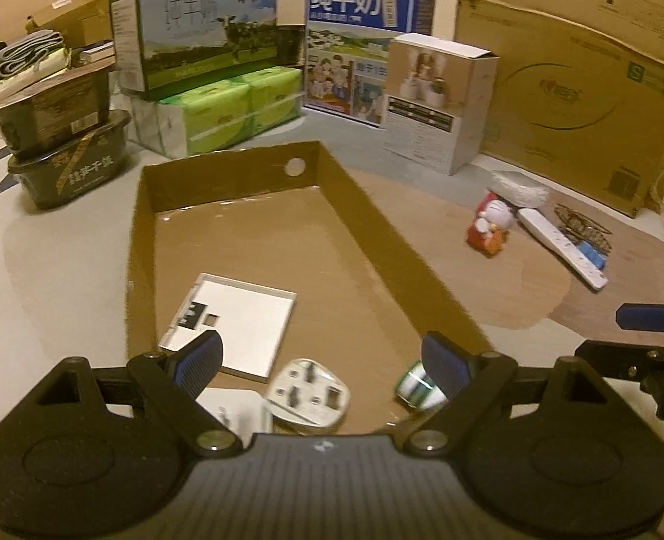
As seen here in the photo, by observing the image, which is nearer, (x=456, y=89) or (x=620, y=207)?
(x=456, y=89)

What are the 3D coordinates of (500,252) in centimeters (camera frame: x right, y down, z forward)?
(19.1, -1.8, 38.2)

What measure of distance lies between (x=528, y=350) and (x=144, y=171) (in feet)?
1.385

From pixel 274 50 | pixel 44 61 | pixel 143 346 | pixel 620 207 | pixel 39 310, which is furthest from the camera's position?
pixel 44 61

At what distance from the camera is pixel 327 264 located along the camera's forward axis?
34.8cm

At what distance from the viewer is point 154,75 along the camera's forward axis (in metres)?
0.420

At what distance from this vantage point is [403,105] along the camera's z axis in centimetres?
48.8

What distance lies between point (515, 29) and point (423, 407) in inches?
21.56

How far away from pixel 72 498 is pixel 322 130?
0.629 m

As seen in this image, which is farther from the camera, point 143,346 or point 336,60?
point 336,60

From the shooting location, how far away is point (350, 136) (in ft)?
1.915

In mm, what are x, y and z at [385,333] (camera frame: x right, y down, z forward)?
(43, 52, 291)

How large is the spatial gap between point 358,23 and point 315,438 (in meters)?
0.640

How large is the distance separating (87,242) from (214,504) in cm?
41.1

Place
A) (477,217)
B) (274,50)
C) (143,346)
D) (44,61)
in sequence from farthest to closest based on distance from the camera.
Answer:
(44,61) > (274,50) > (477,217) > (143,346)

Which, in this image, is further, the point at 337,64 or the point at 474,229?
the point at 337,64

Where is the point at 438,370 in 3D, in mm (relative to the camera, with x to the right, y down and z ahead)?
(38, 36, 124)

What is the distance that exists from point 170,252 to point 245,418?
0.211m

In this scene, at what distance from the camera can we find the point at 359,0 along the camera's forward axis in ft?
1.598

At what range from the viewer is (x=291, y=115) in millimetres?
613

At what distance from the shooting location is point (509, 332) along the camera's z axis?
0.981 feet

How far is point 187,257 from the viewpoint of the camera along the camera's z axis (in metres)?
0.342

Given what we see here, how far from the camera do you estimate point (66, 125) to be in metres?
0.360
